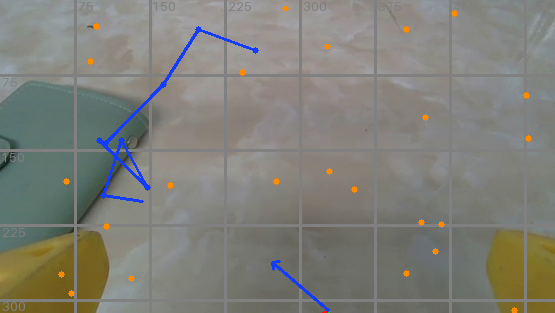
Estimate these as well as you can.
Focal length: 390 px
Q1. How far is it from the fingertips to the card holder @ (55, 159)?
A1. It measures 14.9 centimetres.

